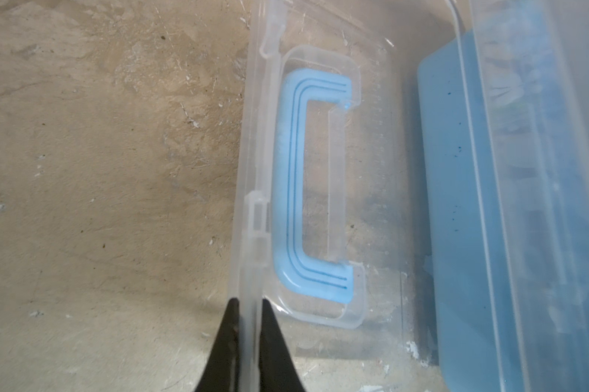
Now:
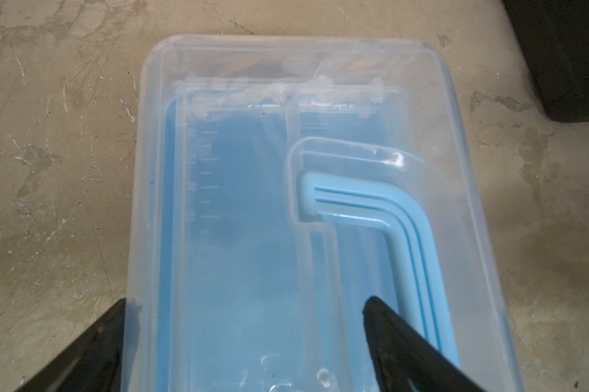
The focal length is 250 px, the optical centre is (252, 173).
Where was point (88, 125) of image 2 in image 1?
[308, 27]
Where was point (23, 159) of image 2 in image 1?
[246, 24]
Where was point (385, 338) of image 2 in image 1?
on the gripper
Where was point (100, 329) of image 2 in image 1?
on the gripper
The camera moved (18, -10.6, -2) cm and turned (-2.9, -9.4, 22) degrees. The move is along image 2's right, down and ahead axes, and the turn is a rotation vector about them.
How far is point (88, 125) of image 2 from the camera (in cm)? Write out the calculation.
In image 1: (308, 27)
Lens distortion: small, but non-square pixels can throw off triangulation
Estimated depth ~ 22.5 cm
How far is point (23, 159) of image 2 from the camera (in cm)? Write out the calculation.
In image 1: (246, 24)
Lens distortion: small, but non-square pixels can throw off triangulation
Estimated depth ~ 21.4 cm
